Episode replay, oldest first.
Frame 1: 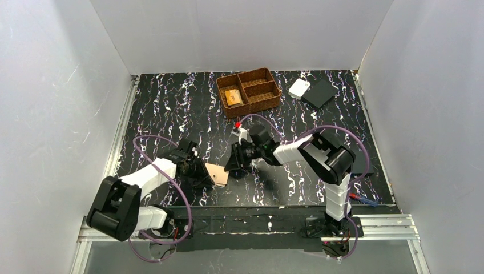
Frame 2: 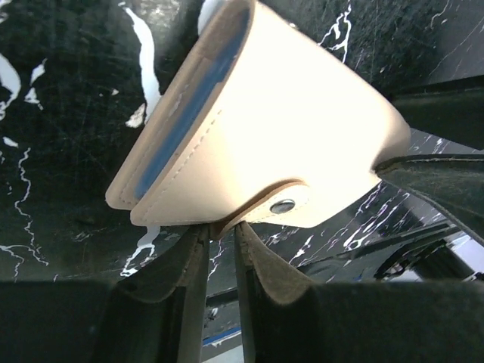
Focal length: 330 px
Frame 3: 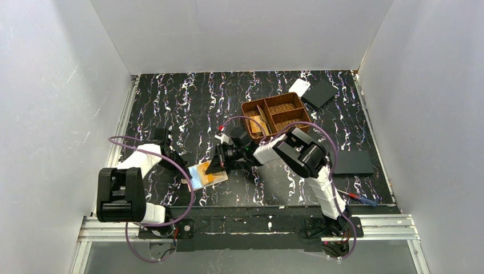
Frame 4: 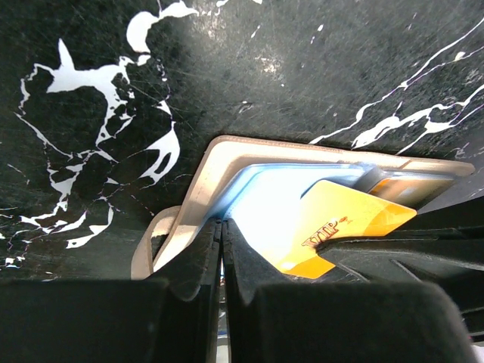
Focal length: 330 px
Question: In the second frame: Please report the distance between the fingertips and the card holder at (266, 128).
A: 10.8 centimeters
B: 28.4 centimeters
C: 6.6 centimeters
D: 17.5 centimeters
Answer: C

